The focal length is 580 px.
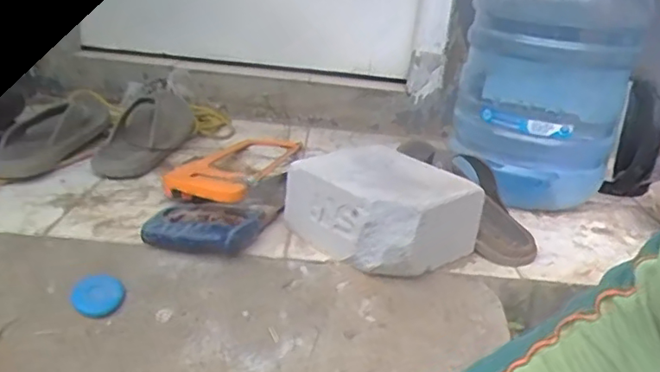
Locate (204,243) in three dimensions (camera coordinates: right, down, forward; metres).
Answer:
(-0.151, 0.069, 0.699)

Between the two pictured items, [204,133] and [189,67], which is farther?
[189,67]

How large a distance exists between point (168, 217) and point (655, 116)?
2.621 ft

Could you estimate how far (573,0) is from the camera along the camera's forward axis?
0.83 m

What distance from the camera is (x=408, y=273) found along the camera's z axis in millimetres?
711

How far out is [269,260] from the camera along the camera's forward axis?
2.373 ft

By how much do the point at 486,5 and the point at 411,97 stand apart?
0.39 metres

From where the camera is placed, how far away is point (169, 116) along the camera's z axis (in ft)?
3.44

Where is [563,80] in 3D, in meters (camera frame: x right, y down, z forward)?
(0.352, -0.159, 0.876)

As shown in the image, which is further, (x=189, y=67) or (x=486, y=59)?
(x=189, y=67)

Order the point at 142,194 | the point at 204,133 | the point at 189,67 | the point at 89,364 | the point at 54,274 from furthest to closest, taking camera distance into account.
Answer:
the point at 189,67 > the point at 204,133 > the point at 142,194 > the point at 54,274 > the point at 89,364

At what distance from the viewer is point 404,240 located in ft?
2.22

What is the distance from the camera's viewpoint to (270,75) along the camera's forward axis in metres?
1.26

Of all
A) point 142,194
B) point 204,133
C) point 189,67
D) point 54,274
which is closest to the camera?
point 54,274

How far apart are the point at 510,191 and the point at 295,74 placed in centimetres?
55.4

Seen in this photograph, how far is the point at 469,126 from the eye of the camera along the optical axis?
37.85 inches

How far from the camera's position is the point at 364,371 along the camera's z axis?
1.983 feet

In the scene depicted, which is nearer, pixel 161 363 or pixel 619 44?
pixel 161 363

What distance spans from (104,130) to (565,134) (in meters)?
0.78

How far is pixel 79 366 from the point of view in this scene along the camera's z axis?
1.949 feet

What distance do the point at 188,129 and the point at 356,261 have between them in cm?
51.5

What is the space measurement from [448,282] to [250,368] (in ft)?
0.87

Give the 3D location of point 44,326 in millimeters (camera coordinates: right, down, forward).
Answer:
(-303, 149, 618)
